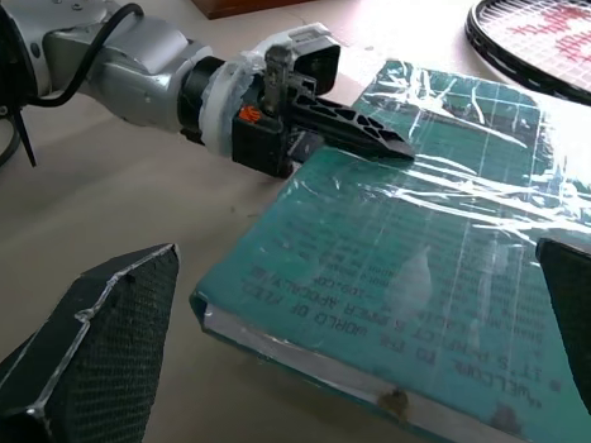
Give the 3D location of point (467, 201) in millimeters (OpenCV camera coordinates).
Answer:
(81, -9, 231)

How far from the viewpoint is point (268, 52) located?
25.0 centimetres

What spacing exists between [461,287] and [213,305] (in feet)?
0.320

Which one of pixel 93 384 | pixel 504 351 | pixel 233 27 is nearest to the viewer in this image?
pixel 93 384

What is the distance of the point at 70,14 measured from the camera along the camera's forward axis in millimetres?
270

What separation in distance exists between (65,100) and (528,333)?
0.254 metres

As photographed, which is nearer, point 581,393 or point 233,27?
point 581,393

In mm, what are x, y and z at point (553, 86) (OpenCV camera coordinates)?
(214, -112, 398)

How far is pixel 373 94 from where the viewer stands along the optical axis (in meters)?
0.299

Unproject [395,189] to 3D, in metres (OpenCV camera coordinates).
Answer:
(0.049, -0.016, 0.239)

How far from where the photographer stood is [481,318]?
0.614 feet

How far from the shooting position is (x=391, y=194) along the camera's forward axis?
238 mm

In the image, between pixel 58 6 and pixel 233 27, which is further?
pixel 233 27

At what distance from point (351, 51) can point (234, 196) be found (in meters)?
0.226

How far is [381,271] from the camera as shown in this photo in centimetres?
20.4

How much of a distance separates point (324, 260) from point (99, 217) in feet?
0.516

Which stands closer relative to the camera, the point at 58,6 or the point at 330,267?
the point at 330,267

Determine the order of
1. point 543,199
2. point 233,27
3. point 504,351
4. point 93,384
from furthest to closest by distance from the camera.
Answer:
point 233,27 > point 543,199 > point 504,351 > point 93,384

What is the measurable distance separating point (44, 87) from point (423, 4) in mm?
413

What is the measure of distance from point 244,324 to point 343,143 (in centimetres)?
11.5

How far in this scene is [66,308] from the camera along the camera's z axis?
72 mm

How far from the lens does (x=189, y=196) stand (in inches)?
11.87

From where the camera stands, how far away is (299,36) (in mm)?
268
